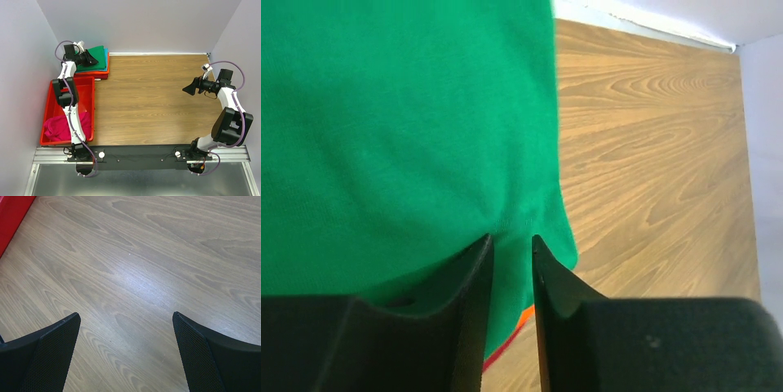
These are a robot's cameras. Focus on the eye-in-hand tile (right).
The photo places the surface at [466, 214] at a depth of 14.1 centimeters.
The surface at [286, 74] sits 9.6 centimeters from the camera.
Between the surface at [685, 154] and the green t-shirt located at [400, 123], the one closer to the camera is the green t-shirt located at [400, 123].
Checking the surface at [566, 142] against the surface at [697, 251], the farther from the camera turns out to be the surface at [697, 251].
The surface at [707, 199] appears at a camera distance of 57.0 centimeters.
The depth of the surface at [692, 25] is 51.4 centimeters.
